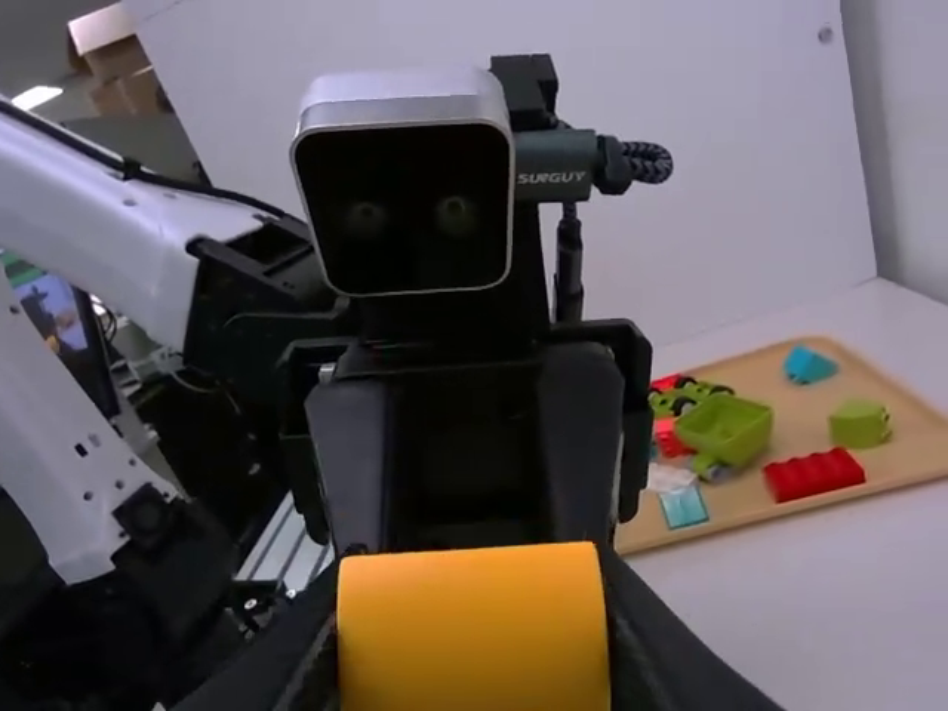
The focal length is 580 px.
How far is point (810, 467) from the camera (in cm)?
44.9
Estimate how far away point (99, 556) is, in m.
0.328
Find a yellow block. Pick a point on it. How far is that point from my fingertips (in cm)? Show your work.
Where the fingertips would meet: at (479, 575), depth: about 9.5 cm
Yellow block: at (489, 628), depth: about 6.9 cm
Ahead = object depth - fingertip depth = 6.9 - 9.5 = -2.6 cm
Right of the fingertips: about 0.1 cm
Down from the fingertips: about -0.3 cm
Straight-line distance = sqrt(ahead^2 + right^2 + down^2) = sqrt((-2.6)^2 + 0.1^2 + (-0.3)^2) = 2.6 cm
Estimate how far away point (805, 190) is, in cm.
70.3
